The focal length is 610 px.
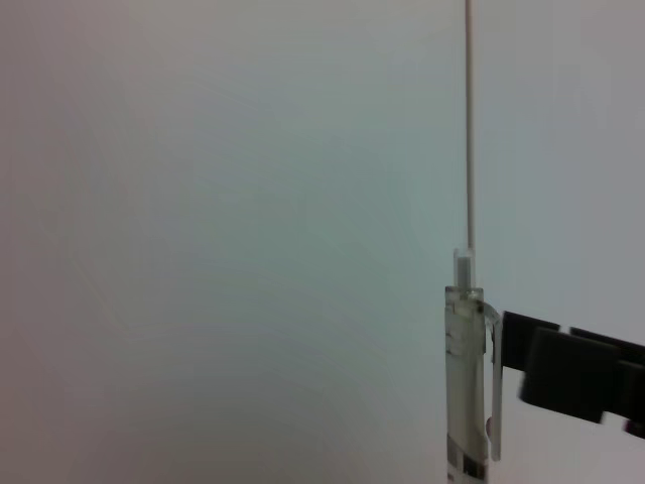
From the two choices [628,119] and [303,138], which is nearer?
[303,138]

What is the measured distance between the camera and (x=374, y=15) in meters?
0.48

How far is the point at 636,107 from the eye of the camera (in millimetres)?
616

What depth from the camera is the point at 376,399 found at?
0.43 metres

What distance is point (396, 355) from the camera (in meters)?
0.44

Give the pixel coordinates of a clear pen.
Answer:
(466, 384)

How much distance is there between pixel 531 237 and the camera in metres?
0.52

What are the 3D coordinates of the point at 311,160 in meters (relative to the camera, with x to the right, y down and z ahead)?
(-0.003, -0.060, 0.438)

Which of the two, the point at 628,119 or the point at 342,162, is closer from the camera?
the point at 342,162

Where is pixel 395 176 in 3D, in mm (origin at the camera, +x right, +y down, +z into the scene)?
(60, -51, 466)

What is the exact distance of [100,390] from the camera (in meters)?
0.36

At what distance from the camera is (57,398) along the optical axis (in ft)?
1.14

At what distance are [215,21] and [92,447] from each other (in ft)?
0.93

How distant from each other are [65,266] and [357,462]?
0.23m

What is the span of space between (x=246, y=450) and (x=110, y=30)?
0.913 ft

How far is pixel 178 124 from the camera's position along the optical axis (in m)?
0.40

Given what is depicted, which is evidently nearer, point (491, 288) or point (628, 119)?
point (491, 288)

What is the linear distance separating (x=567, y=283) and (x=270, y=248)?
0.28 m
